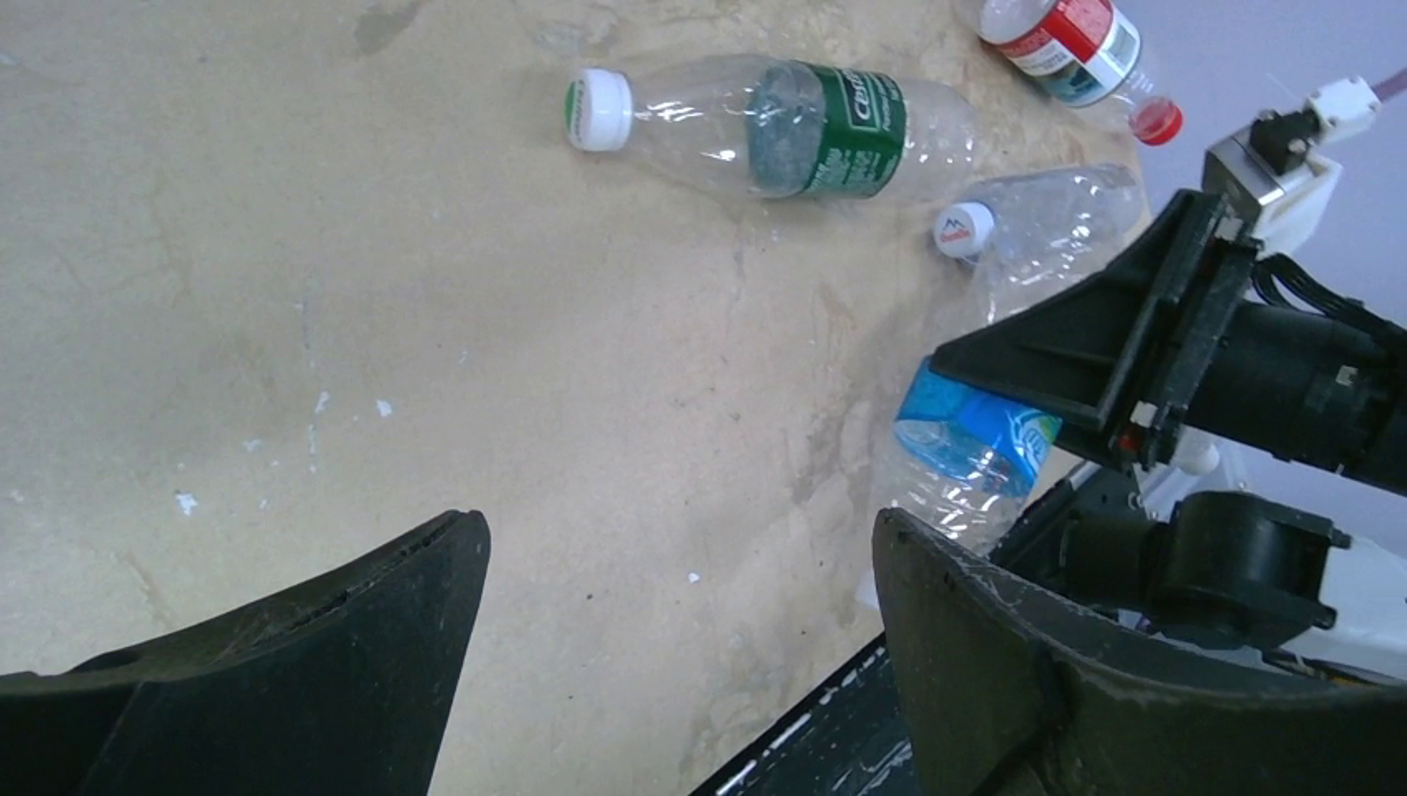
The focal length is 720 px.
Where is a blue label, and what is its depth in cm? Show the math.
Pixel: (989, 418)
Edges: (905, 401), (1042, 465)
Size in pixels = sqrt((1042 - 905)**2 + (465 - 401)**2) = 151 px
True size ~ 6.4 cm
Distance = focal length * true size / size in pixels = 720 * 6.4 / 151 = 30.5 cm
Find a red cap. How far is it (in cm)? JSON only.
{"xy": [1155, 123], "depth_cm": 54.6}
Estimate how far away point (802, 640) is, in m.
0.393
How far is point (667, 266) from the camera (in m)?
0.352
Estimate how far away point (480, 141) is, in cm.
30.3
